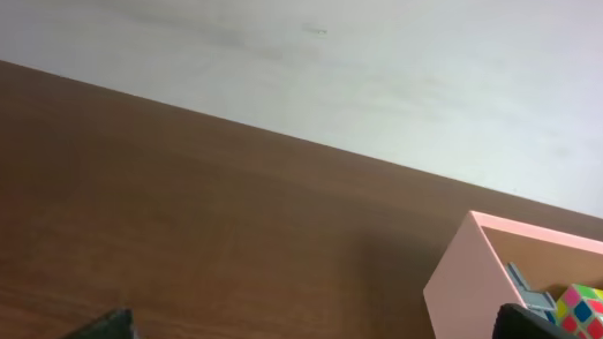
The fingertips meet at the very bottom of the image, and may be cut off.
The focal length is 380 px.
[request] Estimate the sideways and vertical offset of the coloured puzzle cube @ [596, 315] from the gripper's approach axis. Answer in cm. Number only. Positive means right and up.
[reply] +24.0, -16.3
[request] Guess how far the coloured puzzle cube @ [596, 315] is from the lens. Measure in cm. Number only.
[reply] 32.0
